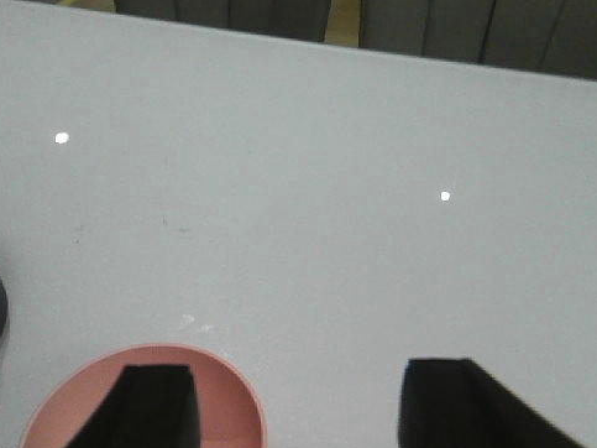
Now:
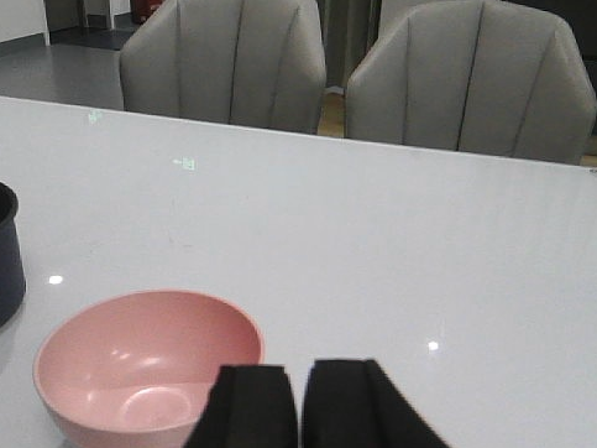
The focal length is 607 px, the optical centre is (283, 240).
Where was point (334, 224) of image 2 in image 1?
[344, 188]
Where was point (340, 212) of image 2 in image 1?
[351, 168]
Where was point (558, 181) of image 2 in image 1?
out of view
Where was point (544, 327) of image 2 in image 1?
[569, 338]
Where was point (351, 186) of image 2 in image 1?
[365, 127]
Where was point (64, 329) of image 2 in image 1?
[46, 406]
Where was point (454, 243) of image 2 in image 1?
[476, 213]
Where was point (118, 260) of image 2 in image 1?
[107, 252]
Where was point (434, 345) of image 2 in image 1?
hidden
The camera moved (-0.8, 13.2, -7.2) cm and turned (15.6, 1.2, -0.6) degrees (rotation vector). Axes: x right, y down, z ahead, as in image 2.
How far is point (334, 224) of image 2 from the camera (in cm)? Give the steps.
Same point in image 1: (344, 188)
Lens distortion: small
With the camera's turn undone = (344, 188) rotated by (-15.6, -1.2, 0.6) degrees = (332, 355)
Shift in y = 355 − 224 = 131 px
Pixels from centre = 355 − 240 = 115 px
Depth = (focal length × move down − pixels from centre × move ahead) ÷ shift = (607 × 13.2 − 115 × (-7.2)) ÷ 131 = (8012.4 − (-828)) ÷ 131 = 8840.4 ÷ 131 = 67.5 cm
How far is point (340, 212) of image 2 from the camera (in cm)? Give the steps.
Same point in image 1: (351, 168)
Lens distortion: small
With the camera's turn undone = (351, 168) rotated by (-15.6, -1.2, 0.6) degrees = (338, 335)
Shift in y = 335 − 212 = 123 px
Pixels from centre = 335 − 240 = 95 px
Depth = (focal length × move down − pixels from centre × move ahead) ÷ shift = (607 × 13.2 − 95 × (-7.2)) ÷ 123 = (8012.4 − (-684)) ÷ 123 = 8696.4 ÷ 123 = 70.7 cm
